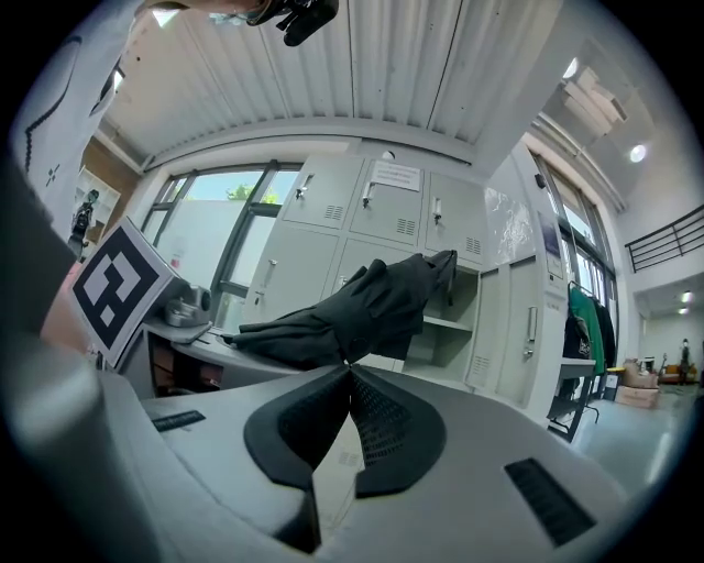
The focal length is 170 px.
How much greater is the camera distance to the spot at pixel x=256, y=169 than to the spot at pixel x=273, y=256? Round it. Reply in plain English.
With the spot at pixel x=273, y=256 set to zero depth, the spot at pixel x=256, y=169 sits at 1.1 m.
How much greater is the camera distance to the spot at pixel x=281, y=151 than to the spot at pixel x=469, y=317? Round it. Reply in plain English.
With the spot at pixel x=469, y=317 set to zero depth, the spot at pixel x=281, y=151 sits at 0.9 m.
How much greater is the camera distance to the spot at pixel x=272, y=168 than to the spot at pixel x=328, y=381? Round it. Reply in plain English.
With the spot at pixel x=328, y=381 set to zero depth, the spot at pixel x=272, y=168 sits at 1.5 m.
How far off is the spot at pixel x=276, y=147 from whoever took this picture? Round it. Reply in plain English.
Relative to the camera, the spot at pixel x=276, y=147 sits at a depth of 1.5 m.
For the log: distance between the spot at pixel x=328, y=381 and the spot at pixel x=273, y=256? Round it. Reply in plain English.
The real-world distance between the spot at pixel x=328, y=381 and the spot at pixel x=273, y=256 is approximately 0.6 m.
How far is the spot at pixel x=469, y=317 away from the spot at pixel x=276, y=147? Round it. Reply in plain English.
The estimated distance from the spot at pixel x=276, y=147 to the spot at pixel x=469, y=317 is 2.3 m.
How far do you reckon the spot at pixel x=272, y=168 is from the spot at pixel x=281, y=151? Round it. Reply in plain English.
The 3D distance between the spot at pixel x=272, y=168 and the spot at pixel x=281, y=151 comes to 0.2 m.
